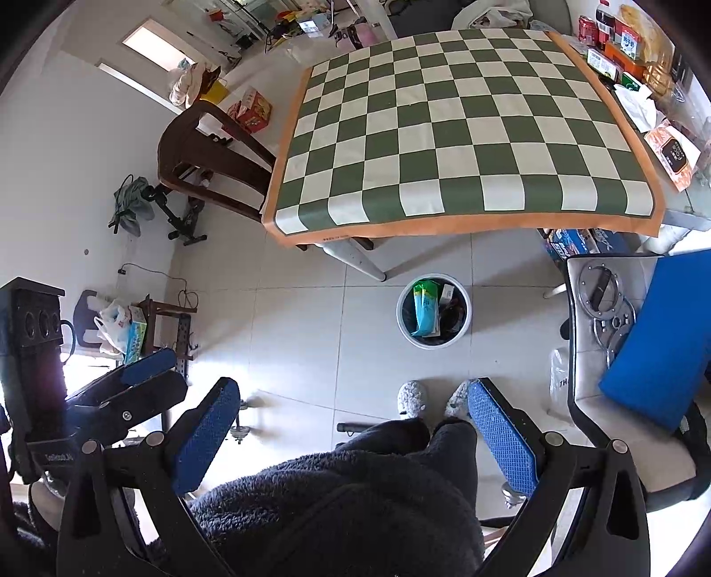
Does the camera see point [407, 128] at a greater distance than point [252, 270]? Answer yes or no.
no
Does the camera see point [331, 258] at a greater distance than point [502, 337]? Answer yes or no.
yes
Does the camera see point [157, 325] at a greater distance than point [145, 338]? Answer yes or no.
yes
